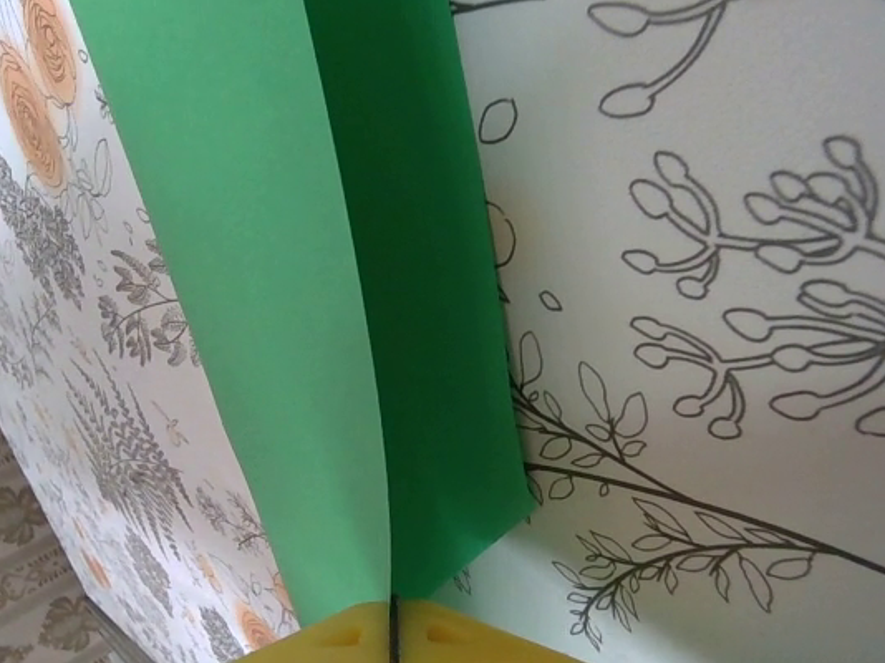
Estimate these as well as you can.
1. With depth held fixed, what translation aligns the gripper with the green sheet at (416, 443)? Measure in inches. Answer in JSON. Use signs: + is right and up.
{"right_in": 0.1, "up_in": 1.1}
